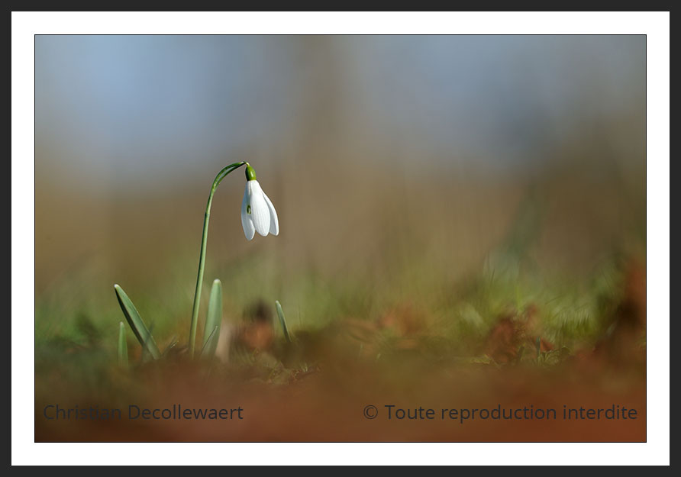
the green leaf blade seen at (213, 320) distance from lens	11.7 inches
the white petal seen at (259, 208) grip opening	0.3 inches
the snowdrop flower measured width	0.6 inches
